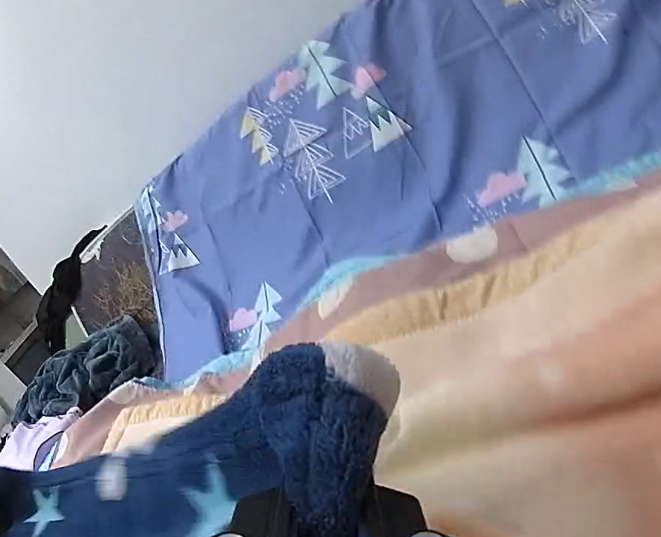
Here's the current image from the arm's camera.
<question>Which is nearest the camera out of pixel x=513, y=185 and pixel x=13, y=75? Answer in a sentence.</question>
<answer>In this photo, of pixel x=513, y=185 and pixel x=13, y=75, the one closer to the camera is pixel x=513, y=185.</answer>
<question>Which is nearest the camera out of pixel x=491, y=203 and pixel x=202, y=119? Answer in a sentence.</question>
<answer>In this photo, of pixel x=491, y=203 and pixel x=202, y=119, the one closer to the camera is pixel x=491, y=203.</answer>
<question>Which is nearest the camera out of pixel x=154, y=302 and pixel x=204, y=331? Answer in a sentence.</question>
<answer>In this photo, of pixel x=154, y=302 and pixel x=204, y=331, the one closer to the camera is pixel x=204, y=331.</answer>
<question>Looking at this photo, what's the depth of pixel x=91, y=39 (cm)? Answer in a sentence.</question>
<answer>The z-distance from the camera to pixel x=91, y=39 is 112.6 centimeters.</answer>
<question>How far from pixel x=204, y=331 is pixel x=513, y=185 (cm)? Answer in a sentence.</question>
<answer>The direct distance between pixel x=513, y=185 and pixel x=204, y=331 works out to 71.5 centimeters.</answer>
